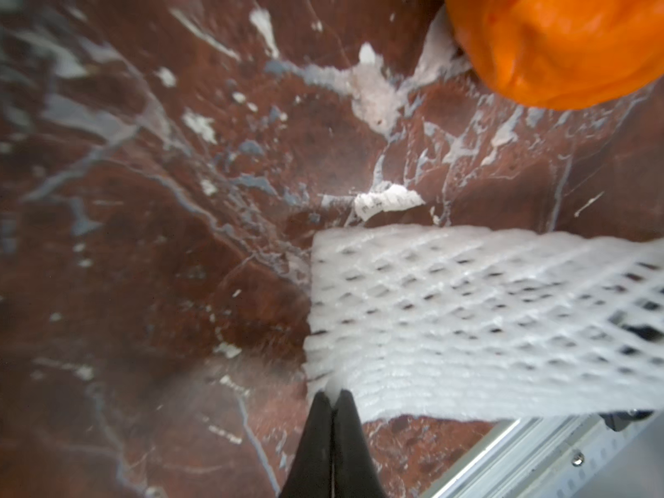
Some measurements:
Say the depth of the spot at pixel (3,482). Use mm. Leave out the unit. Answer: 88
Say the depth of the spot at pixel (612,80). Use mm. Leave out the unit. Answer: 65
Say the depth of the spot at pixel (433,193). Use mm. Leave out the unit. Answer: 104
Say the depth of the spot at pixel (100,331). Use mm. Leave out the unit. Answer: 83
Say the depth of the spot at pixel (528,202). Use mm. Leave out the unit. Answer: 119
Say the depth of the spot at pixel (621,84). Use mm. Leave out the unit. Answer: 67
